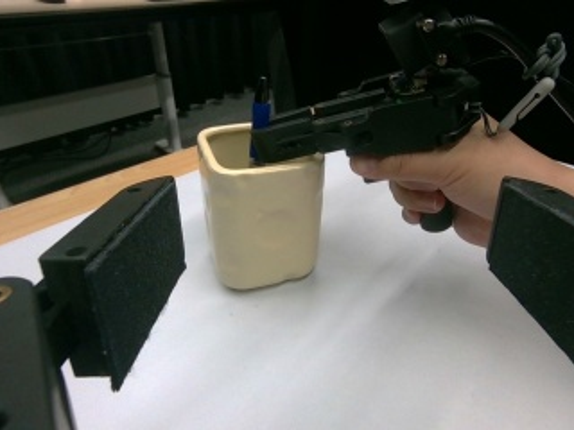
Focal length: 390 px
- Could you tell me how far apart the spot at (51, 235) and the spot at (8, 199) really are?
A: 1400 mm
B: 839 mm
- A
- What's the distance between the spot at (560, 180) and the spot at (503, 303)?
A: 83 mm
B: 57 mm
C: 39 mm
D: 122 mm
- D
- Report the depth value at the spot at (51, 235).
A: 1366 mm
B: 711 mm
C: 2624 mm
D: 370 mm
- D
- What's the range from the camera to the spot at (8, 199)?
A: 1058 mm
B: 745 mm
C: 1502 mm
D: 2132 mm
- C
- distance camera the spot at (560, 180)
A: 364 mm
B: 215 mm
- B
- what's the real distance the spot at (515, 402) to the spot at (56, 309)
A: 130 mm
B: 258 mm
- B
